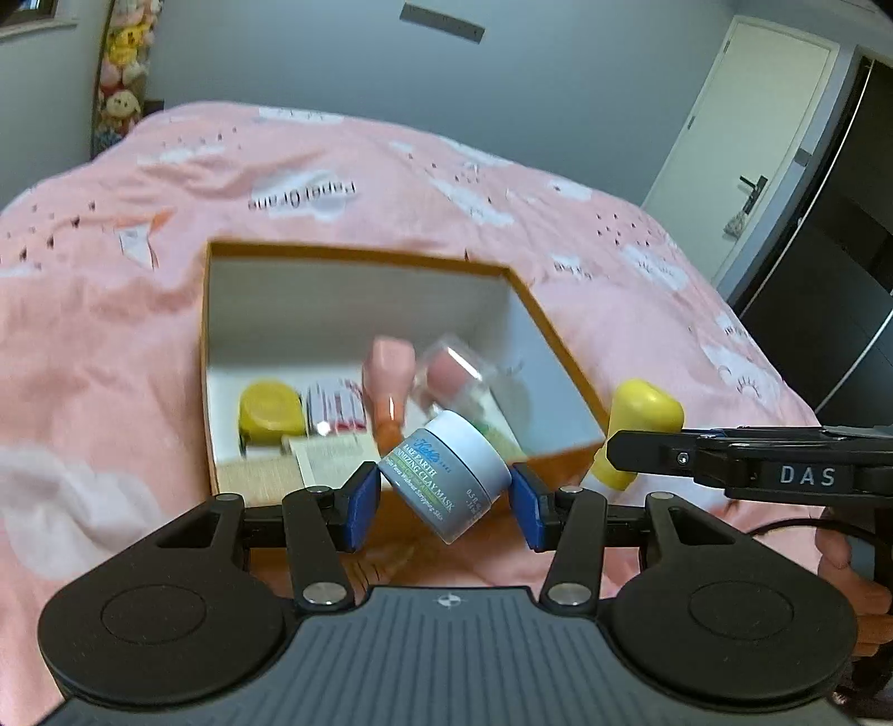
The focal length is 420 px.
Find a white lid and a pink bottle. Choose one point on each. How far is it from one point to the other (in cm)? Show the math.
White lid: pixel (468, 448), depth ≈ 12.9 cm
Pink bottle: pixel (387, 380), depth ≈ 35.8 cm
Difference across the image ≈ 6.2 cm
Depth difference = 35.8 - 12.9 = 22.9 cm
Straight-line distance = √(difference across the image² + depth difference²) = √(6.2² + 22.9²) = 23.7 cm
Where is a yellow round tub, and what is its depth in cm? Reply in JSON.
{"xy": [272, 411], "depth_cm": 30.5}
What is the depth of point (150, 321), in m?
0.303
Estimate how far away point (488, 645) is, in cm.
5.0
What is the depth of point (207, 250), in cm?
25.6
